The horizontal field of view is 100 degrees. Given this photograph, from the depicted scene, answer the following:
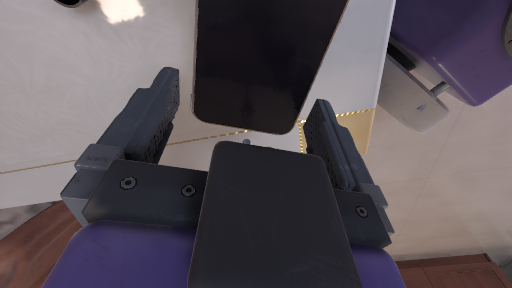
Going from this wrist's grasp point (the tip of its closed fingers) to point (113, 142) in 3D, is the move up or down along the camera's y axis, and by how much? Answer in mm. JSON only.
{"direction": "down", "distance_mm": 30}

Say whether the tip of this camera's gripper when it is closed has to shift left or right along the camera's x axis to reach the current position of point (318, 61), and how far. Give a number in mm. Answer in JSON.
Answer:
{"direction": "right", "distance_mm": 45}

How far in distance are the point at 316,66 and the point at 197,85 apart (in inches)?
3.06

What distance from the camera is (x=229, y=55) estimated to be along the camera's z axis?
129 mm

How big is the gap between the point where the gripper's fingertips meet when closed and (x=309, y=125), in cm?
4.9

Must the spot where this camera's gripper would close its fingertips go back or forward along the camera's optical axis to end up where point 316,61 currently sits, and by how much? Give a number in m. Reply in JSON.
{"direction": "back", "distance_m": 0.022}

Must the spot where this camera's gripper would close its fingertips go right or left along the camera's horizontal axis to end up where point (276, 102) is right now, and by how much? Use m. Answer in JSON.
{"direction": "right", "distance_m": 0.021}

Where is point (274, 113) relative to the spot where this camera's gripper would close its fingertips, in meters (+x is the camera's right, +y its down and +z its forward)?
(0.020, 0.009, 0.003)

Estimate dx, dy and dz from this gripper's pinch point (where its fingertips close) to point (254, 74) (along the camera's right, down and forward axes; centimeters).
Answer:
(0.5, -1.4, -1.7)

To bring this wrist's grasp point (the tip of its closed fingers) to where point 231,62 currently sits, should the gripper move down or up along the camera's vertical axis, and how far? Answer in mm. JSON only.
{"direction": "up", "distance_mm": 19}

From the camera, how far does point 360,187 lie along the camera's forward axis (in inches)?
3.86

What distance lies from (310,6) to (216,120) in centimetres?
9.3

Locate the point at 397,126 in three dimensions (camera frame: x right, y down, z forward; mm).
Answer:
(585, -72, 887)

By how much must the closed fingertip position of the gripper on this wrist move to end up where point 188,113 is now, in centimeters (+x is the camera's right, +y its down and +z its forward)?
(-8.3, -0.9, 12.6)

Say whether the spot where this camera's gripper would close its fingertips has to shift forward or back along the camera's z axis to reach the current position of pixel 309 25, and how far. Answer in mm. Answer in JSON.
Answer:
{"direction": "back", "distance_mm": 36}

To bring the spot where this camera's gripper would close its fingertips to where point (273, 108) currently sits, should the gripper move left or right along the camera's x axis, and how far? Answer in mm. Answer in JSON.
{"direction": "right", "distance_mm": 19}

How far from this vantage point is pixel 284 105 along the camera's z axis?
0.503ft

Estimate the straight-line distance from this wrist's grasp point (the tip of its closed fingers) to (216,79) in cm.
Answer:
2.7

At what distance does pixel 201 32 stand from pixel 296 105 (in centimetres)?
7.7

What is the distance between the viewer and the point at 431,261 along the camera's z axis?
177.9cm
